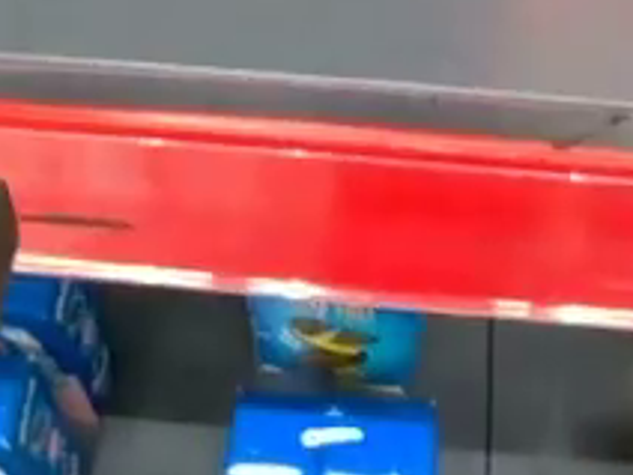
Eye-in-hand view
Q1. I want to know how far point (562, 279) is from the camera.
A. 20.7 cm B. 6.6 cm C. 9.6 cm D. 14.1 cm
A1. A

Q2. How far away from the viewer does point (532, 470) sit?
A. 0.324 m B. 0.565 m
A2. B

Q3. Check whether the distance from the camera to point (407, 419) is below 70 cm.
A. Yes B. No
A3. A

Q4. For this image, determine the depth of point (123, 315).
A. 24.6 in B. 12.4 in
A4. A

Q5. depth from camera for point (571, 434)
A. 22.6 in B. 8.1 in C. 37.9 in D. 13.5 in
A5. A

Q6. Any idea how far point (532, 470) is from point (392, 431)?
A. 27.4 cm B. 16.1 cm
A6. B

